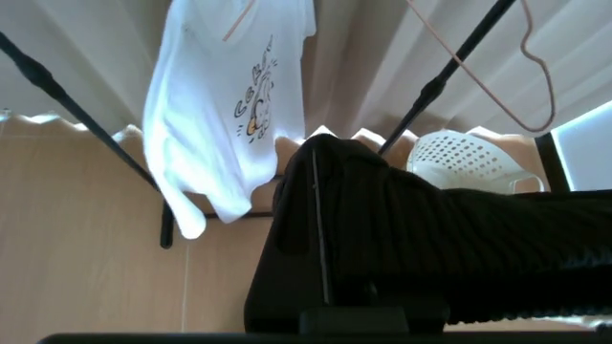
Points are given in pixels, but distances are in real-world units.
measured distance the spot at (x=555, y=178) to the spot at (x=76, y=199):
215.4 centimetres.
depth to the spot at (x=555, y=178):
148.5 centimetres.
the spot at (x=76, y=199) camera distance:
129.3 centimetres.
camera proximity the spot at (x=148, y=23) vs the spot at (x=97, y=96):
The spot at (x=148, y=23).
